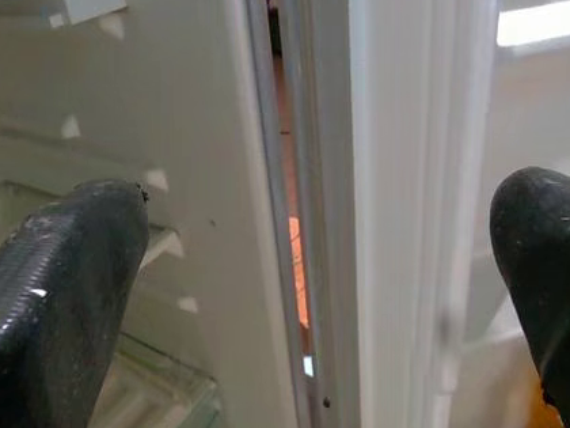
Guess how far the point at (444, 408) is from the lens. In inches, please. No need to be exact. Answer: about 14 in
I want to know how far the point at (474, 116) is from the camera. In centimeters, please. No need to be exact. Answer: about 25 cm
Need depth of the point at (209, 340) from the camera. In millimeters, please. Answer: about 497 mm
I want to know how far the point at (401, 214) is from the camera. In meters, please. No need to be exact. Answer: about 0.32 m
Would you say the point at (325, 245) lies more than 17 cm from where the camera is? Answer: yes
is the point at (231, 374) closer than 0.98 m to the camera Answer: yes
